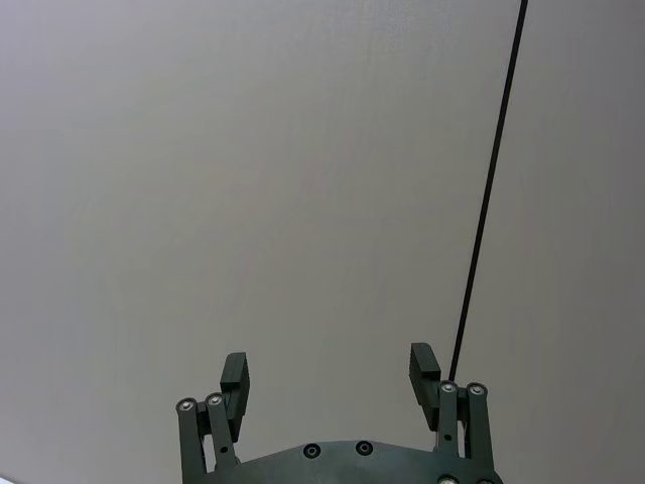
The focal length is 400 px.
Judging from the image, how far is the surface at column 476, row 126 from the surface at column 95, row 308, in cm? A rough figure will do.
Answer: 38 centimeters
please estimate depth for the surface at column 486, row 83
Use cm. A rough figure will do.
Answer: 27 centimeters
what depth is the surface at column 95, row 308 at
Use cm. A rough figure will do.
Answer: 40 centimeters
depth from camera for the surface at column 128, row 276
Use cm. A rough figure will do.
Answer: 38 centimeters
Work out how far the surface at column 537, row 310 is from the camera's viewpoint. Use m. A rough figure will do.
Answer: 0.27 meters
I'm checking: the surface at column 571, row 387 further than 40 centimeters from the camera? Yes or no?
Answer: No
